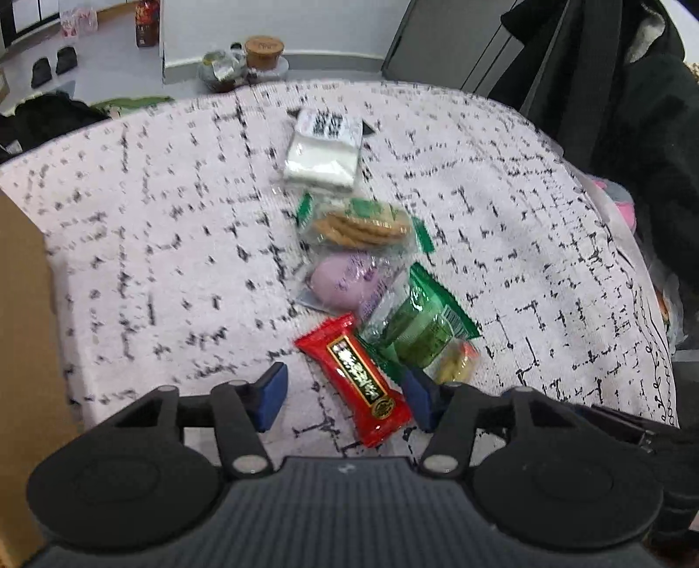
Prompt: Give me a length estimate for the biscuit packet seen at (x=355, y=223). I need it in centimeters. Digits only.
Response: 8.5

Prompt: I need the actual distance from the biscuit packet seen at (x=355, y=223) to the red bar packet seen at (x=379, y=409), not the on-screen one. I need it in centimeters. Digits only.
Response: 10.1

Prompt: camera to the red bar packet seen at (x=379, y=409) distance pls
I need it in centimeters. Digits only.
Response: 16.1

